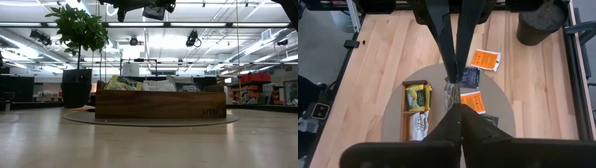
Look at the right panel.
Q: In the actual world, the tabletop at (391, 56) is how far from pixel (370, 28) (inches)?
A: 6.7 in
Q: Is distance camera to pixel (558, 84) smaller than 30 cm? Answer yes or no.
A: No
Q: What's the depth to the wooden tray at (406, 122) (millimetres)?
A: 406 mm
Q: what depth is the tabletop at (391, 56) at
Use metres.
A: 0.527 m
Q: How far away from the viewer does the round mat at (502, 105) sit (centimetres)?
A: 42.4 cm
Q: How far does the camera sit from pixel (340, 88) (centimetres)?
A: 51.0 cm
